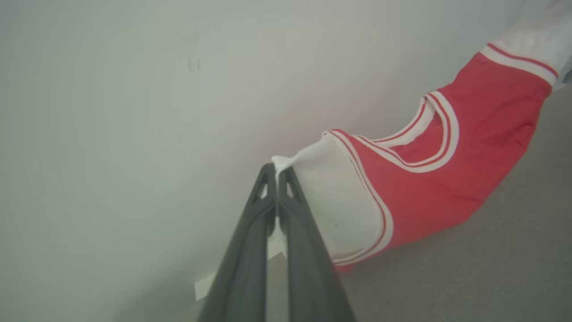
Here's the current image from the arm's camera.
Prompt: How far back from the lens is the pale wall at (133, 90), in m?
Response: 0.276 m.

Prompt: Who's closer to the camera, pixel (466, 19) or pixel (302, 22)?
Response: Pixel (302, 22).

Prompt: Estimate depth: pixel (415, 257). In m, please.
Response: 0.282 m.

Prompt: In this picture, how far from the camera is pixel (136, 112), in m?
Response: 0.289 m.

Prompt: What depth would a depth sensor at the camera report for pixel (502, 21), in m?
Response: 0.389 m.

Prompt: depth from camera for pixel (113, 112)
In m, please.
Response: 0.282 m.

